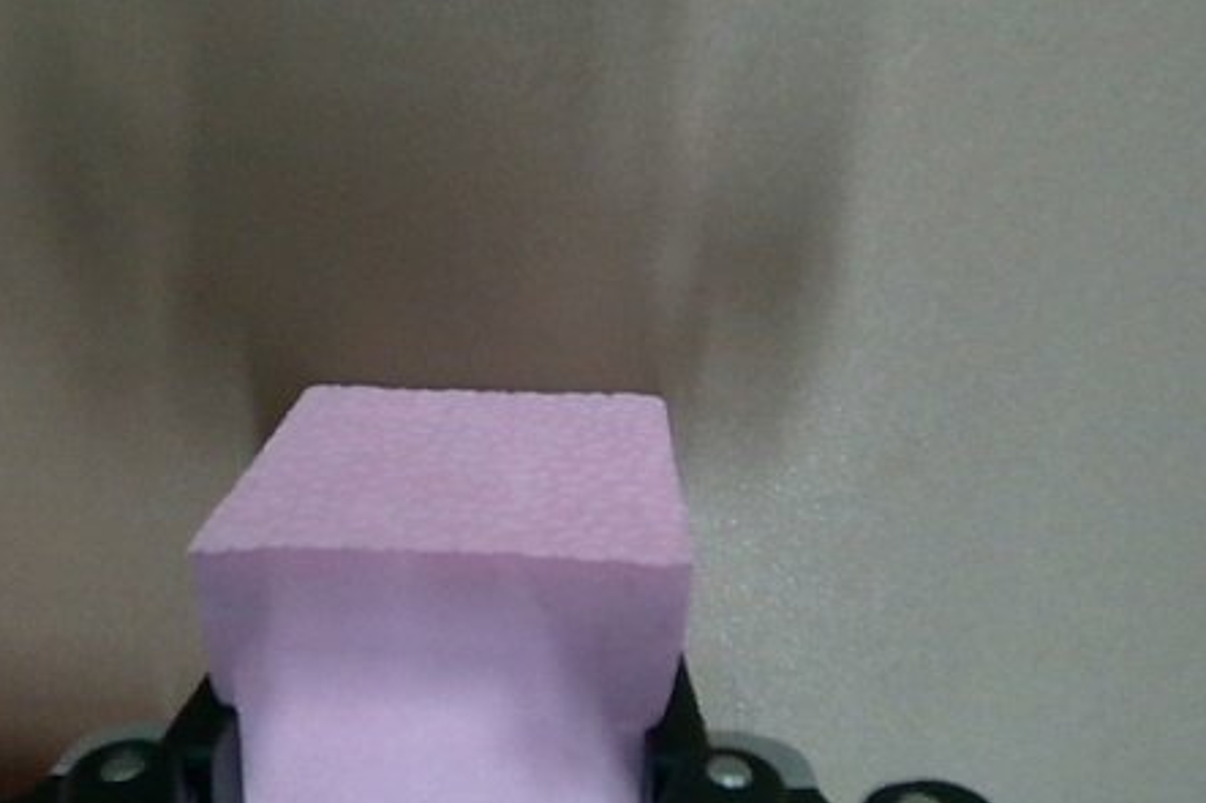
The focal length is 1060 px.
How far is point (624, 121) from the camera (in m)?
0.163
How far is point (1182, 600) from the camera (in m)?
0.177
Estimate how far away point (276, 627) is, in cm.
12.0
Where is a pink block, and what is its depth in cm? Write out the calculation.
Pixel: (445, 575)
Endpoints: (213, 670), (673, 670)
Size in the image = 673 - 213 = 460 px
Real size ~ 5.3 cm
Depth = focal length * real size / size in the image = 1060 * 5.3 / 460 = 12.2 cm
